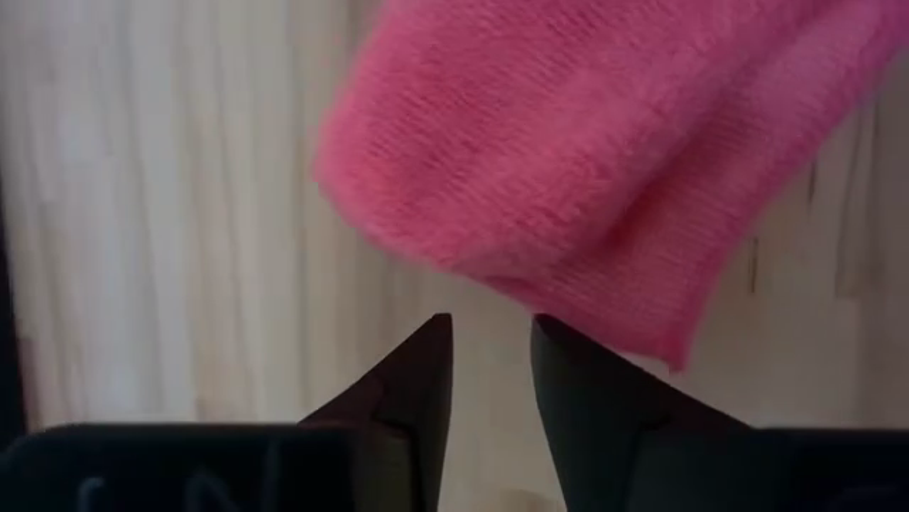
In this image, the small pink microfiber towel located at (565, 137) sits on the gripper's right.
Going by the hand-eye camera, the hand must shift toward the small pink microfiber towel up.
For the fingertips to be even with the small pink microfiber towel, the arm must advance 14 millimeters.
